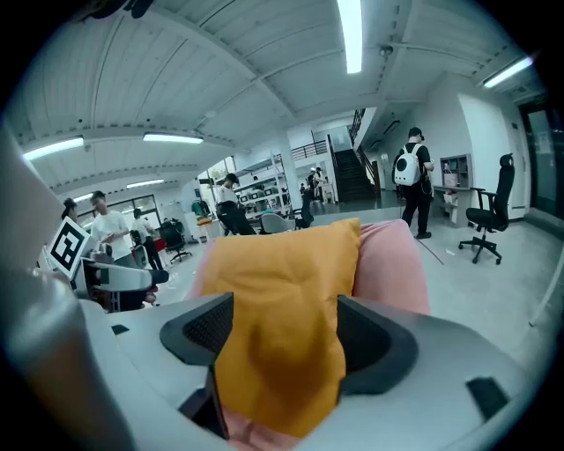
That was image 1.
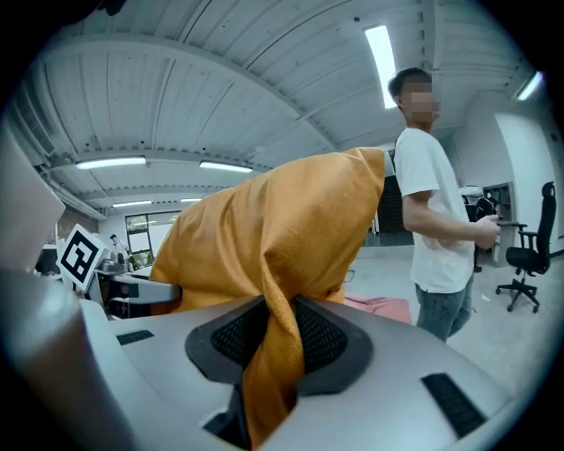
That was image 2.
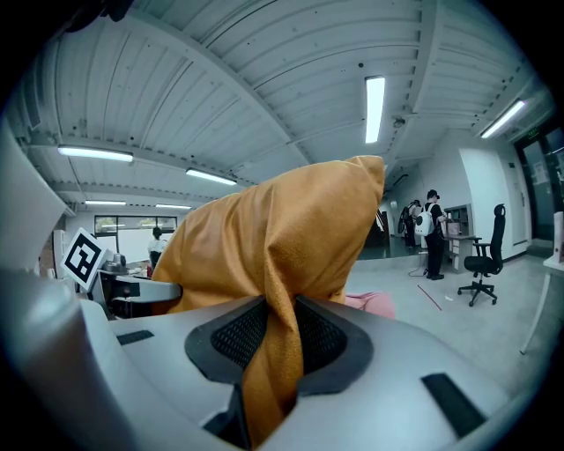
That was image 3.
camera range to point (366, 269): 303 cm
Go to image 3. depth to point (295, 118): 166 cm
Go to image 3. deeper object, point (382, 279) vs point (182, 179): Point (182, 179)
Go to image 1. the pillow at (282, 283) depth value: 22 cm
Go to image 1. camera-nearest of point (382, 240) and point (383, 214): Point (382, 240)
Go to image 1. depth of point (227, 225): 187 cm
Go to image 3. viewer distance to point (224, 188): 399 cm
